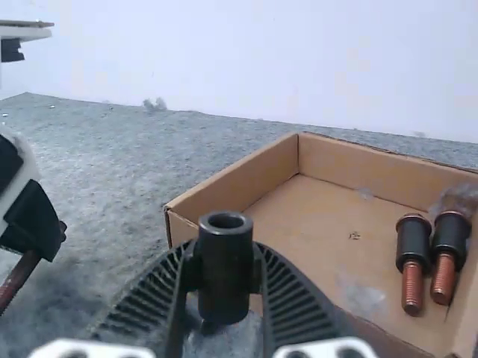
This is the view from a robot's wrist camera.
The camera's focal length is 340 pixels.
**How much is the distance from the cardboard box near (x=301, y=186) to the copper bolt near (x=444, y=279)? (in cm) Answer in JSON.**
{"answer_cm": 13.5}

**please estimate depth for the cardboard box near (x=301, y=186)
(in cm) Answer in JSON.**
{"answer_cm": 29.2}

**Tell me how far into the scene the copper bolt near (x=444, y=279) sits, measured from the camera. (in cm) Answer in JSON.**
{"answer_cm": 18.0}

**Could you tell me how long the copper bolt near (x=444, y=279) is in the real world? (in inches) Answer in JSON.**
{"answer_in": 1.1}

